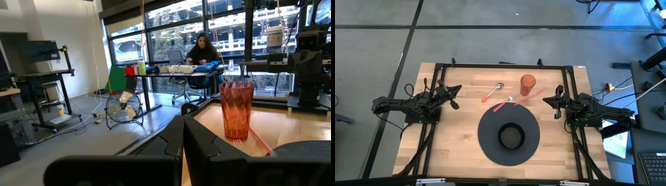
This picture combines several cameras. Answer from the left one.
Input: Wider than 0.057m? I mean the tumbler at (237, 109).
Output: Yes
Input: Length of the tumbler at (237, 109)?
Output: 16.3cm
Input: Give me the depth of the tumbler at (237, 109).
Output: 44.5cm
